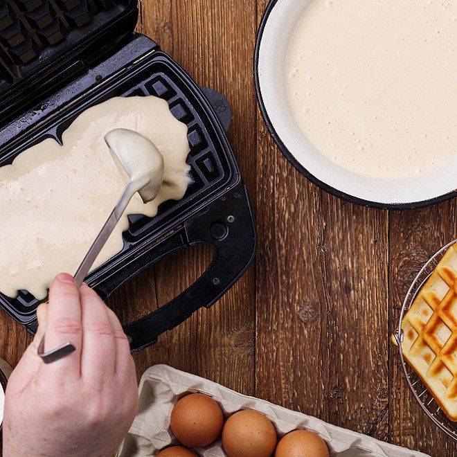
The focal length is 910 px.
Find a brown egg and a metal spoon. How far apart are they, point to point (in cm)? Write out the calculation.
Brown egg: at (248, 435), depth ≈ 72.8 cm
Metal spoon: at (139, 181), depth ≈ 67.0 cm
Difference in the image plane ≈ 21.6 cm
Depth difference = 72.8 − 67.0 = 5.8 cm
Distance = √(difference in the image plane² + depth difference²) = √(21.6² + 5.8²) = 22.4 cm
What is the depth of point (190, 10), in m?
0.772
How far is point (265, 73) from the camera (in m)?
0.712
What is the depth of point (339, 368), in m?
0.781
